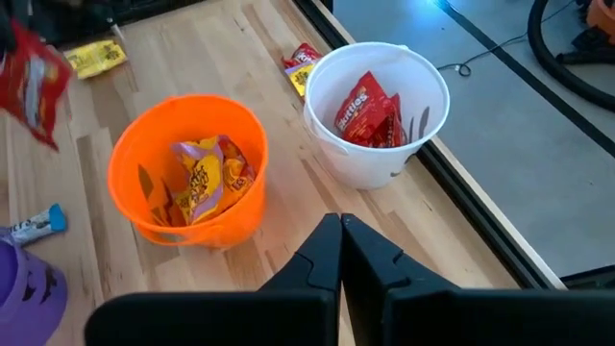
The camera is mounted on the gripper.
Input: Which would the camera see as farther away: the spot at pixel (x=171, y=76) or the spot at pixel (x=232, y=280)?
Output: the spot at pixel (x=171, y=76)
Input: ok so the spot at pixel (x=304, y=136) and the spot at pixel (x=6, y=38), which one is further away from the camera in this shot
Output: the spot at pixel (x=304, y=136)
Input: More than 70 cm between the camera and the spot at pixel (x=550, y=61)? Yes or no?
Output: yes
